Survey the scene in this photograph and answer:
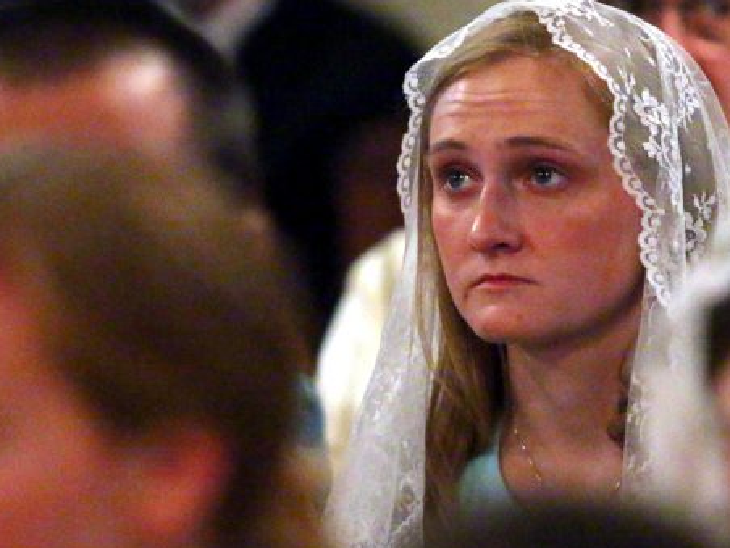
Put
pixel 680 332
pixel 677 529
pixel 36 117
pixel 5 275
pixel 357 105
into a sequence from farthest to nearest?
pixel 357 105 > pixel 36 117 > pixel 680 332 > pixel 5 275 > pixel 677 529

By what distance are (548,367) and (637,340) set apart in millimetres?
139

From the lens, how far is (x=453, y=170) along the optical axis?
6938 millimetres

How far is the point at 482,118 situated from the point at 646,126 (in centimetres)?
23

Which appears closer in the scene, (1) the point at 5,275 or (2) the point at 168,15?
(1) the point at 5,275

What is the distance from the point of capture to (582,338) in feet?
22.5

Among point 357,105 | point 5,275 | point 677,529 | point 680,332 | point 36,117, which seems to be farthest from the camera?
point 357,105

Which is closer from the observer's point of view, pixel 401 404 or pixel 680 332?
pixel 680 332

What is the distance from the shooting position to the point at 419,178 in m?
7.24

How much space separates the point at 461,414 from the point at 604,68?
60 cm

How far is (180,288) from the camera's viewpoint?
3.94m

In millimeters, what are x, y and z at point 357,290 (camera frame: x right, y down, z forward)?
(-14, 30, 9212)

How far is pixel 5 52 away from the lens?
6.60 m

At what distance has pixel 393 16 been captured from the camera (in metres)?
12.6

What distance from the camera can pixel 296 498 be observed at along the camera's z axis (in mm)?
4171

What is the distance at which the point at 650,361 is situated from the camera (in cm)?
661

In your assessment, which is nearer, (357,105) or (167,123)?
(167,123)

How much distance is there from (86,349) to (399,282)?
3.57 meters

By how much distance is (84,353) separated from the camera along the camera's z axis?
12.7 ft

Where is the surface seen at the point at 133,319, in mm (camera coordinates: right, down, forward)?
(-184, 36, 3909)

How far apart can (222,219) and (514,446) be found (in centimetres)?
296

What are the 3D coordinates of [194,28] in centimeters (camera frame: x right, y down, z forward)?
(-26, -37, 750)

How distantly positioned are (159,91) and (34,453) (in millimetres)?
2841
